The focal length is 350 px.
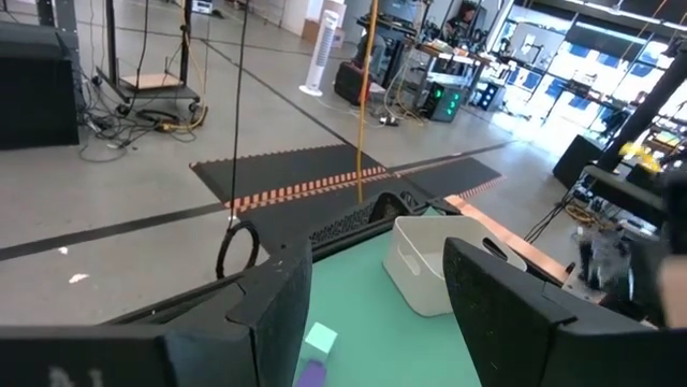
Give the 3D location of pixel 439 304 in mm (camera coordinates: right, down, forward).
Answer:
(130, 150, 483)

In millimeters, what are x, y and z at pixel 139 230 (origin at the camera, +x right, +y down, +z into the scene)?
(-950, 155, 1581)

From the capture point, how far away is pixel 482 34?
471.3cm

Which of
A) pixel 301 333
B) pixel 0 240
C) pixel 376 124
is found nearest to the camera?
pixel 301 333

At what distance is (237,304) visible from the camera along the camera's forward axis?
0.066 metres

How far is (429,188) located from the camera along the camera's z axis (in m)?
2.859

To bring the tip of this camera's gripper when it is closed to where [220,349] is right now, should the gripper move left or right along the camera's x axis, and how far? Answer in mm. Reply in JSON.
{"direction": "left", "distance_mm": 27}

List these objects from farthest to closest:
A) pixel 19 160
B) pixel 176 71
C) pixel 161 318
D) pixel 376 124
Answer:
1. pixel 376 124
2. pixel 176 71
3. pixel 19 160
4. pixel 161 318

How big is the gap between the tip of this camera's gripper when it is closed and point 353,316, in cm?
37.1

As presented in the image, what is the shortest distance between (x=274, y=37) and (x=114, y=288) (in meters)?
5.313

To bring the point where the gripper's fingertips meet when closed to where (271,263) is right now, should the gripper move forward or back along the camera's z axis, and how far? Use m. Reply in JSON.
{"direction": "back", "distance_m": 0.024}

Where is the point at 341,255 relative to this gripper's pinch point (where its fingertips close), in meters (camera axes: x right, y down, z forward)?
(-0.017, 0.073, 0.441)

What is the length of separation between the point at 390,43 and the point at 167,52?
8.233 feet

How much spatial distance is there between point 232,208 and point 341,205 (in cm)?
69.4

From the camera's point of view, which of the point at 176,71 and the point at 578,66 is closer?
the point at 176,71

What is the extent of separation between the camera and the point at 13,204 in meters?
1.496

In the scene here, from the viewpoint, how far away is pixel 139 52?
328.0cm

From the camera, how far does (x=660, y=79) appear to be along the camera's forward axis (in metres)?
0.875

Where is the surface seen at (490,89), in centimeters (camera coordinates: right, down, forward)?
(213.8, -159.1, 514.7)

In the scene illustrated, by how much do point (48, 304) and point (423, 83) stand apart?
4306 millimetres

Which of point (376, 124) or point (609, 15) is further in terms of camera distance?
point (609, 15)

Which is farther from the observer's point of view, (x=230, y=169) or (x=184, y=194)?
(x=230, y=169)

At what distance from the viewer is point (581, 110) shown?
455.4 centimetres

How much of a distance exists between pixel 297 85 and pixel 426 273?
157.05 inches

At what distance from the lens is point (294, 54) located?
5249mm

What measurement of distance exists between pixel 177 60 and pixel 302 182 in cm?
194.9

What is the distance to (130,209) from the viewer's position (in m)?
1.682
